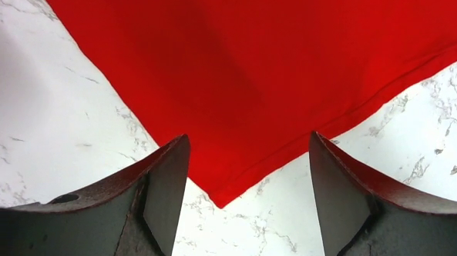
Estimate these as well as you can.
Along where the gripper points, the separation between its tips and the red cloth at pixel (245,35) is 7 centimetres.
